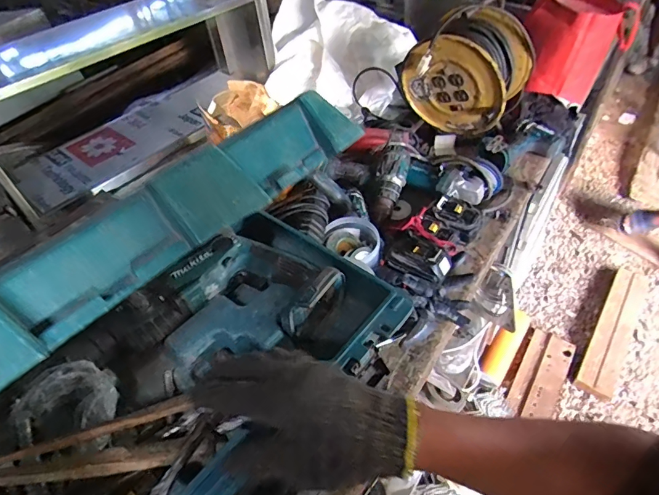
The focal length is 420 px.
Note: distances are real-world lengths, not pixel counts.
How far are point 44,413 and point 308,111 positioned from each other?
0.407m

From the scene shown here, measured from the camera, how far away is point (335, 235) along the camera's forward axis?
792 millimetres

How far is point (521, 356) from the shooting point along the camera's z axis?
5.191ft

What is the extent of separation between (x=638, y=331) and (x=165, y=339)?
1.816 m

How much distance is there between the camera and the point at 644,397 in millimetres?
1496

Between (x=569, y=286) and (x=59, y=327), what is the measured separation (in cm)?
195.8

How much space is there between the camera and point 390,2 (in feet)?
5.674

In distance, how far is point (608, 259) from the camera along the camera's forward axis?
6.218ft

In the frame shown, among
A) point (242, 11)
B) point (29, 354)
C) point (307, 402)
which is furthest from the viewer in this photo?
point (242, 11)

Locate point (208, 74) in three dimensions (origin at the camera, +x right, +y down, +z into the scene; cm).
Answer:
(-40.5, -57.8, 141.7)

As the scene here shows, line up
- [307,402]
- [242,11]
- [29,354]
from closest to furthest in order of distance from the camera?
[29,354]
[307,402]
[242,11]

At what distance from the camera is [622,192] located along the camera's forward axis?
217.1cm

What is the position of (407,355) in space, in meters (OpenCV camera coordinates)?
(0.128, 0.177, 0.694)

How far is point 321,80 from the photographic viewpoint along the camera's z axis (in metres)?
1.225

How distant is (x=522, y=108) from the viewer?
3.483ft

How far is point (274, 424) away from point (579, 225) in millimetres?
2158

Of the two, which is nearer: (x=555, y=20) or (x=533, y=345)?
(x=555, y=20)

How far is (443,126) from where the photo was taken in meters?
1.044

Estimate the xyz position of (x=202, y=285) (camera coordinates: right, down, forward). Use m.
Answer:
(-0.151, 0.045, 0.509)

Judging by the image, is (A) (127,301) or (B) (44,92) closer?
(A) (127,301)

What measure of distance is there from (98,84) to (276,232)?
1327 mm

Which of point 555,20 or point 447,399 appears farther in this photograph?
point 447,399

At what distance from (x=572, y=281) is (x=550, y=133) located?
40.84 inches
